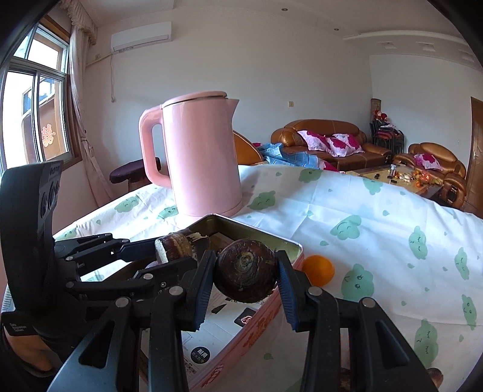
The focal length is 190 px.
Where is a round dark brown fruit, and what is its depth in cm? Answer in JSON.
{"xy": [245, 271], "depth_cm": 9.9}
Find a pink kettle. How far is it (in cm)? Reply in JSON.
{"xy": [203, 178], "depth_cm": 31.0}
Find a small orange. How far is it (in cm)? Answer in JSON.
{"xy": [319, 270], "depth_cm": 18.5}
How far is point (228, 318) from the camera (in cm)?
16.5
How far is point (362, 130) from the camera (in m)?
3.215
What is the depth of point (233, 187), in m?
0.346
